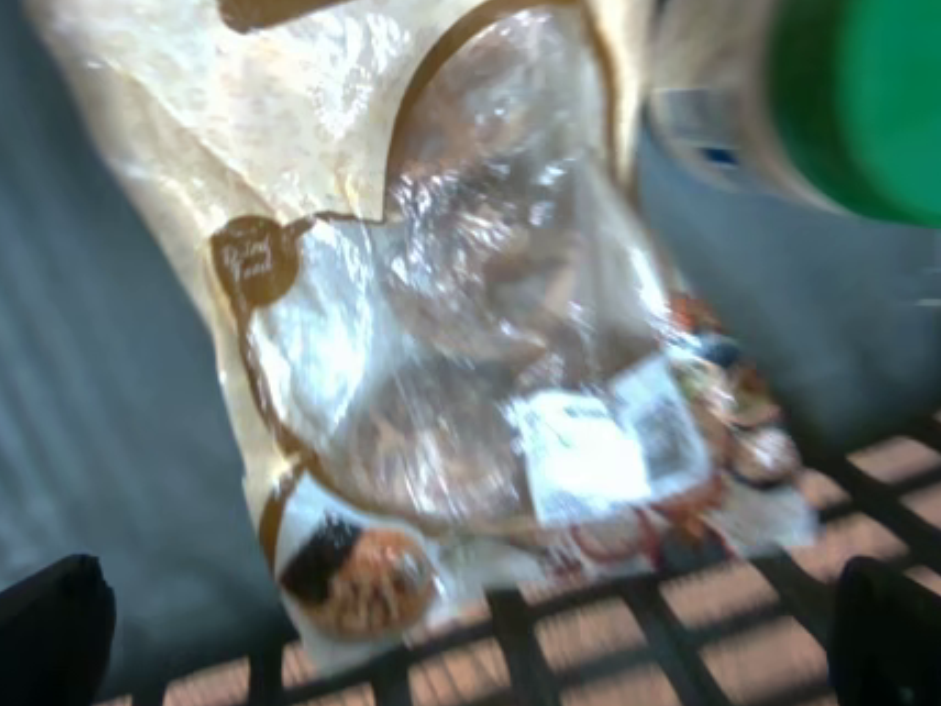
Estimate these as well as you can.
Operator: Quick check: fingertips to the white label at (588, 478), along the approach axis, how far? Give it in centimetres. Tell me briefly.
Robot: Looking down the gripper's axis, the fingertips are behind the white label at (588, 478) by 8.2cm.
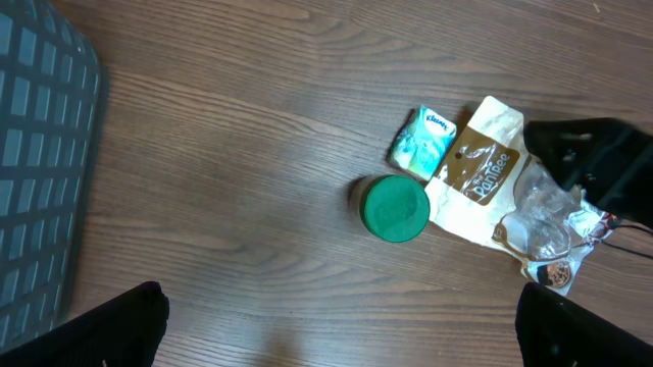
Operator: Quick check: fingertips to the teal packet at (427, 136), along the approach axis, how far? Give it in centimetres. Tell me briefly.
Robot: Looking down the gripper's axis, the fingertips are behind the teal packet at (427, 136) by 29.0cm.
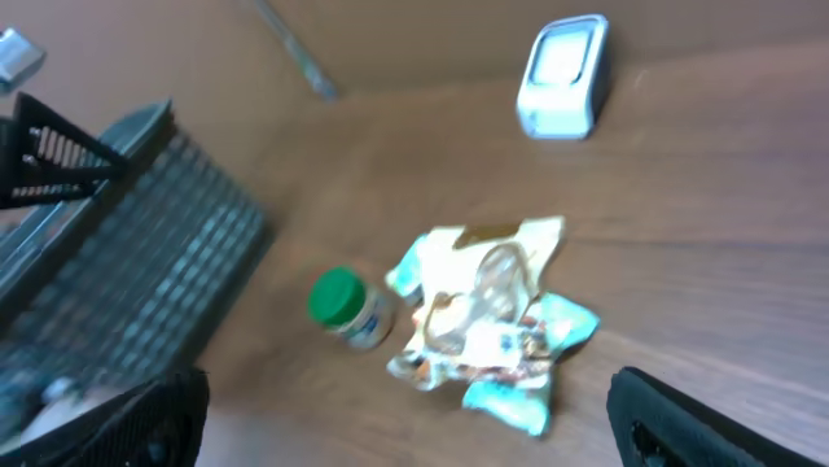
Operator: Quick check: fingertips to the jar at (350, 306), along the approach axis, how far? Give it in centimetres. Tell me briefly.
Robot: Looking down the gripper's axis, the fingertips are behind the jar at (350, 306) by 30.5cm.
